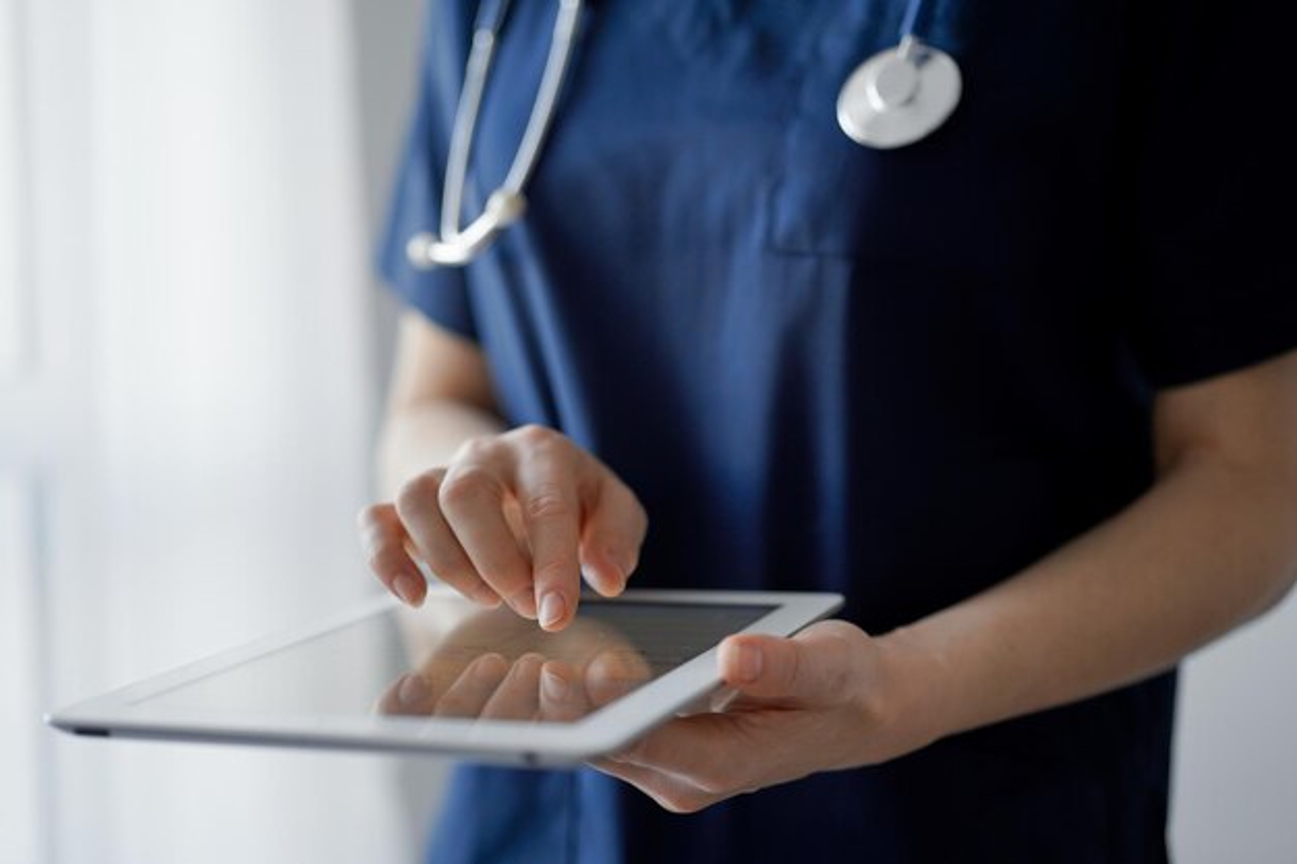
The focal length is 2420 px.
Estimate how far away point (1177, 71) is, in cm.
92.7
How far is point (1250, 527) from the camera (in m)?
0.936
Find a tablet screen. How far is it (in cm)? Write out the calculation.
Pixel: (467, 666)
Edges: (137, 703), (765, 610)
Apparent span = sqrt((765 - 137)^2 + (703 - 610)^2) = 635 px
Physical span ≈ 21.3 cm
Distance from the camera = focal length * physical span / apparent span = 2420 * 21.3 / 635 = 81.2 cm
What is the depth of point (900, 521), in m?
0.967
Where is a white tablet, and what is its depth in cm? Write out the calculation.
Pixel: (458, 676)
Edges: (48, 720), (838, 601)
Apparent span = sqrt((838 - 48)^2 + (720 - 601)^2) = 799 px
Physical span ≈ 25.7 cm
Distance from the camera = focal length * physical span / apparent span = 2420 * 25.7 / 799 = 77.8 cm
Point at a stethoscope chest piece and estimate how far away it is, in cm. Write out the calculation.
Pixel: (900, 96)
Edges: (842, 129), (956, 65)
Apparent span = sqrt((956 - 842)^2 + (129 - 65)^2) = 131 px
Physical span ≈ 5.0 cm
Distance from the camera = focal length * physical span / apparent span = 2420 * 5.0 / 131 = 92.4 cm
